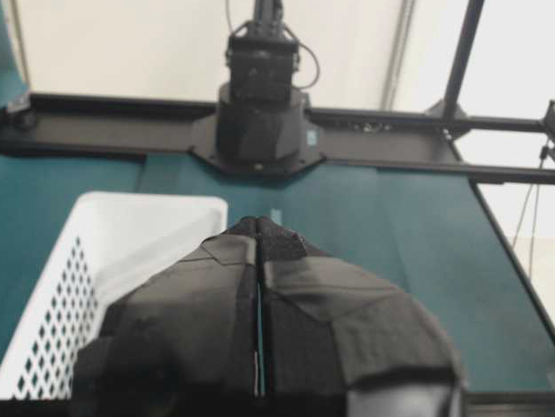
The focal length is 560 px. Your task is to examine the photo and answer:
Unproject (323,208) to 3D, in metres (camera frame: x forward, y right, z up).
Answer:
(0.744, 0.061, 0.000)

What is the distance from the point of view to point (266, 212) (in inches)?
28.51

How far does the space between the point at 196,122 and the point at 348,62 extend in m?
0.731

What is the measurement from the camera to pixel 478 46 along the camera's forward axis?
147.4 centimetres

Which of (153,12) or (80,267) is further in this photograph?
(153,12)

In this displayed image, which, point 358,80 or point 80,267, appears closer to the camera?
point 80,267

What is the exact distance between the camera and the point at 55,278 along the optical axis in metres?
0.458

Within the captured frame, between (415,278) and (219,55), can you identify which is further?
(219,55)

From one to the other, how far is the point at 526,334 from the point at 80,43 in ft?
4.417

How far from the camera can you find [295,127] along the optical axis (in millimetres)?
814

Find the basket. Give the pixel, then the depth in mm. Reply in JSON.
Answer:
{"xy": [108, 261], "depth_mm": 559}

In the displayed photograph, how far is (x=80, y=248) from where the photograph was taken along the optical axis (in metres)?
0.523

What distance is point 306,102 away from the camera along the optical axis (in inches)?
37.24

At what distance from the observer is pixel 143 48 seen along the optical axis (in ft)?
4.969

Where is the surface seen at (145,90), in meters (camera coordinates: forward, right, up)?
(1.580, -0.372, 0.333)

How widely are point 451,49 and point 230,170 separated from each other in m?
0.935

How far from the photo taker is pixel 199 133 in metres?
0.859

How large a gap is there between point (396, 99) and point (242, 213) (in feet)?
3.136
